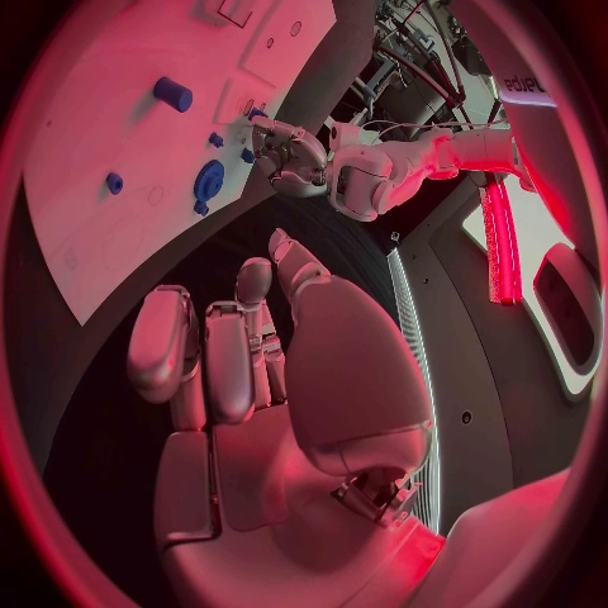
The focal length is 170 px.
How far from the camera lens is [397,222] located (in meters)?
2.614

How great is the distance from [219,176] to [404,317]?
7.130ft

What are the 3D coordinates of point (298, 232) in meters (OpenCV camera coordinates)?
(-0.006, -0.473, 1.353)

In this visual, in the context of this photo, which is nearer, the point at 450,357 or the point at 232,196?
the point at 232,196

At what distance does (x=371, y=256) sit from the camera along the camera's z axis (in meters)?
2.220

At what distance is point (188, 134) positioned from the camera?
0.135 meters

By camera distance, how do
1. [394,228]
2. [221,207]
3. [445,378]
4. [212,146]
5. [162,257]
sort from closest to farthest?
[212,146] → [162,257] → [221,207] → [445,378] → [394,228]

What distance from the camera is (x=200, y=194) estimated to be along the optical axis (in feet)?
0.723

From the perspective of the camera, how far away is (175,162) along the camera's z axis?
5.74 inches

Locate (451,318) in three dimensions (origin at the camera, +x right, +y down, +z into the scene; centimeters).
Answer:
(154.2, 11.4, 131.8)

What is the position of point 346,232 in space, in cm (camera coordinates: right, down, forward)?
(58.7, -71.6, 200.0)

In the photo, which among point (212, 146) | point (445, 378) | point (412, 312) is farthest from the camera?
point (412, 312)

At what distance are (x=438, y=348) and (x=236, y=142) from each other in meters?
1.904

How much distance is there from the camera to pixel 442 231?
6.153ft

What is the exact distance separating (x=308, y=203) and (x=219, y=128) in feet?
5.433

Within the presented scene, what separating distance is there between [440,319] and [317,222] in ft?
5.037

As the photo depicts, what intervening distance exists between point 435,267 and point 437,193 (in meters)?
1.316

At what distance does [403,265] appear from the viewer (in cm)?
229.3

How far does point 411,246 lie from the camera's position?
233.0 centimetres

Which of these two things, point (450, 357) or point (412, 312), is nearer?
point (450, 357)

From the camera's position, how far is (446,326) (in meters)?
1.338

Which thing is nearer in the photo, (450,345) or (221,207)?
(221,207)

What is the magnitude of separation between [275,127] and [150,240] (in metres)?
0.219
